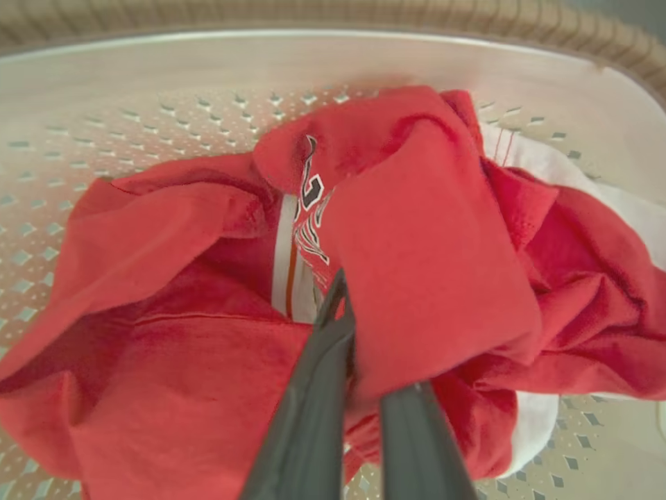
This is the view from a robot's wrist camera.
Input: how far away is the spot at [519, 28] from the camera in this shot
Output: 10.7 cm
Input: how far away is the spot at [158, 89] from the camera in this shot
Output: 12.8 cm
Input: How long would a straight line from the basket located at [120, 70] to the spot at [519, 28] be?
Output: 13.1 cm
